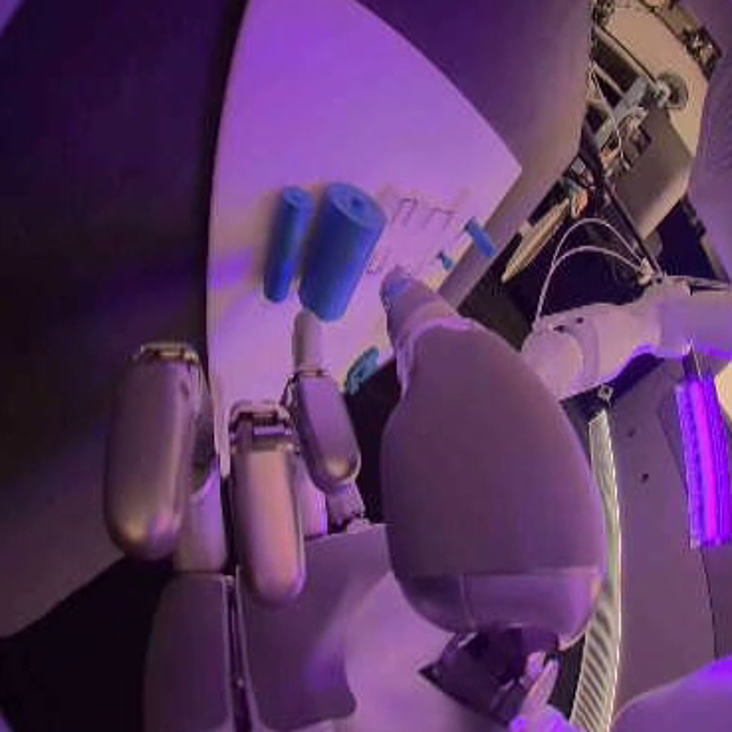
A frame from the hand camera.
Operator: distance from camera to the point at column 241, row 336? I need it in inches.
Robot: 6.3
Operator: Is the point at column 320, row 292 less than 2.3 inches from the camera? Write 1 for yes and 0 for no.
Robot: 0
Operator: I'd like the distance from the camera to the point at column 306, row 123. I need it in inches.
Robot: 3.6
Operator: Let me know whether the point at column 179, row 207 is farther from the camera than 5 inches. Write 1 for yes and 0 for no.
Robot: 0
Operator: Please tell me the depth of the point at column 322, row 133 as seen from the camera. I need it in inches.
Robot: 4.0
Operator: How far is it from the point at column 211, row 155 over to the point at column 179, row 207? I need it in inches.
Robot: 0.8
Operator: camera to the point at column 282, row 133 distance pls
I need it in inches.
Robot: 3.5
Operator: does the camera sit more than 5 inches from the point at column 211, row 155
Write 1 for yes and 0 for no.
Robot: 0
